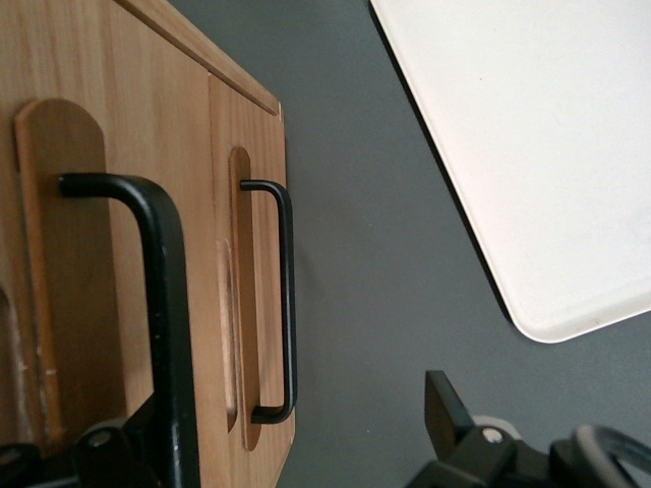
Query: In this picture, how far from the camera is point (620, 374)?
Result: 36.5 cm, roughly.
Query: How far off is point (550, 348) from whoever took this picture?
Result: Point (550, 348) sits about 37.2 cm away.
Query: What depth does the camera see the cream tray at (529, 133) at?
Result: Looks like 34.8 cm.
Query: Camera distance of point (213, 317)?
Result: Somewhere near 22.1 cm.
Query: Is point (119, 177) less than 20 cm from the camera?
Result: yes
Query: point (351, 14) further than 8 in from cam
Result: yes
